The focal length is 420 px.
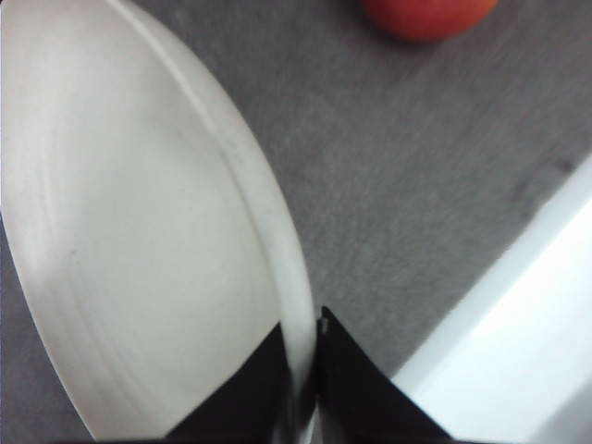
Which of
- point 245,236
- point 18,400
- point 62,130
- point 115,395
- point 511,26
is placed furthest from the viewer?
point 18,400

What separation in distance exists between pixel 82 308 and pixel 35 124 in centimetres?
9.2

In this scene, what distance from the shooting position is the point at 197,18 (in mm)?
274

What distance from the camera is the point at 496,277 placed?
0.849 ft

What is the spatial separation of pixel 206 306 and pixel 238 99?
0.160 meters

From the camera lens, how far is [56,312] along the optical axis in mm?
224

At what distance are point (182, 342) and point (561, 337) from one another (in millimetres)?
221

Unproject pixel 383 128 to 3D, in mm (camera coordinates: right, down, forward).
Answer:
(47, -58, 261)

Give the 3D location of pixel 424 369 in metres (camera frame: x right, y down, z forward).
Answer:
(0.074, 0.094, 0.268)

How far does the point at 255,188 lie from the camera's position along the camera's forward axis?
85mm

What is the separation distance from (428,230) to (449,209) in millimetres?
18

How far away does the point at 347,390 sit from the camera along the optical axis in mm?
83

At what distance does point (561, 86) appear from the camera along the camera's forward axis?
0.248m

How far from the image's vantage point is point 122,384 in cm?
20.5

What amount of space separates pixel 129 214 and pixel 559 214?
0.775 ft

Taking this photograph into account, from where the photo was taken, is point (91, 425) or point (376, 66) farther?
point (376, 66)

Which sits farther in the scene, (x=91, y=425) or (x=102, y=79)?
(x=91, y=425)

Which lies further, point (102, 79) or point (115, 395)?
point (115, 395)

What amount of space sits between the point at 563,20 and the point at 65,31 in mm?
259

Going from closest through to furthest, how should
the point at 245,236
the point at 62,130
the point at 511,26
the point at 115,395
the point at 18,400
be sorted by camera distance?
1. the point at 245,236
2. the point at 62,130
3. the point at 115,395
4. the point at 511,26
5. the point at 18,400

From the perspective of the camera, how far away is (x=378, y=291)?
26.8 centimetres

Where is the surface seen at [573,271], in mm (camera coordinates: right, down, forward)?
(158, 30, 252)

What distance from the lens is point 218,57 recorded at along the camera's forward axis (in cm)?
27.2
